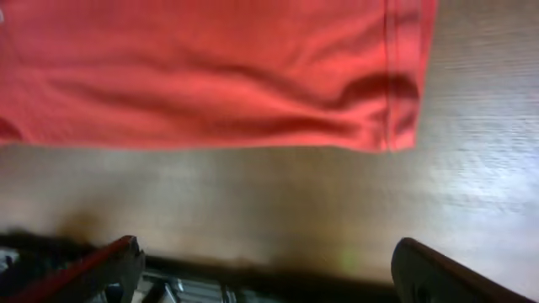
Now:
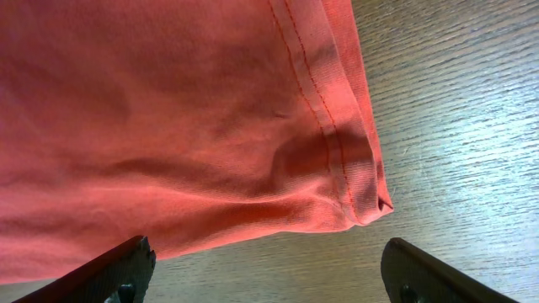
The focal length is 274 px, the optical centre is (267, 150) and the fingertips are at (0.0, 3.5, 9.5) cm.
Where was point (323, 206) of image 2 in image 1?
[369, 131]
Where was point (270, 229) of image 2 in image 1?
[325, 140]
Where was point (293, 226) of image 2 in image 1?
[342, 141]
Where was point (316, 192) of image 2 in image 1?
[368, 119]
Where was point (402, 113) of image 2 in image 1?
[445, 75]
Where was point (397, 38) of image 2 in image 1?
[462, 21]
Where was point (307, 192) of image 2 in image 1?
[361, 118]
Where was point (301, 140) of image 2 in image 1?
[370, 78]
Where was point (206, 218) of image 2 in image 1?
[280, 121]
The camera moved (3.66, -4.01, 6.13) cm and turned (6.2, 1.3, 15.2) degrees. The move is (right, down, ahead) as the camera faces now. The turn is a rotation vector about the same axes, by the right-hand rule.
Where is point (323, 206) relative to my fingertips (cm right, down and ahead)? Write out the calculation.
Match in image 1: (369, 131)
Lens distortion: small
Corrected for the turn = (369, 131) rotated by (-6.2, -1.3, -15.2) degrees = (357, 135)
Disparity in y = 135 - 206 = -71 px
Pixels from centre = 135 - 150 = -15 px
Depth = (focal length × move down - pixels from centre × move ahead) / disparity = (274 × (-4.01) - (-15) × 6.13) / (-71) = (-1098.74 - (-91.95)) / (-71) = -1006.79 / (-71) = 14.2 cm
Right of the camera = (x - centre x) × depth / focal length = (323 - 267) × 14.2 / 274 = 2.9 cm
Down from the camera = (y - centre y) × depth / focal length = (206 - 150) × 14.2 / 274 = 2.9 cm
From the fingertips = (right, down, depth) - fingertips = (2.9, 2.9, 14.2) - (0.0, 3.5, 9.5) = (2.9, -0.6, 4.7) cm
Is that point where the fingertips would close? no
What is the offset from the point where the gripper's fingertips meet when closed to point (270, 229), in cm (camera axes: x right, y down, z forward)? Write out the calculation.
Match in image 1: (325, 140)
Lens distortion: small
Corrected for the turn = (325, 140) rotated by (-6.2, -1.3, -15.2) degrees = (318, 155)
Disparity in y = 155 - 229 = -74 px
Pixels from centre = 155 - 150 = 5 px
Depth = (focal length × move down - pixels from centre × move ahead) / disparity = (274 × (-4.01) - 5 × 6.13) / (-74) = (-1098.74 - 30.65) / (-74) = -1129.39 / (-74) = 15.3 cm
Right of the camera = (x - centre x) × depth / focal length = (270 - 267) × 15.3 / 274 = 0.2 cm
Down from the camera = (y - centre y) × depth / focal length = (229 - 150) × 15.3 / 274 = 4.4 cm
From the fingertips = (right, down, depth) - fingertips = (0.2, 4.4, 15.3) - (0.0, 3.5, 9.5) = (0.2, 0.9, 5.8) cm
Is that point where the fingertips would close? no
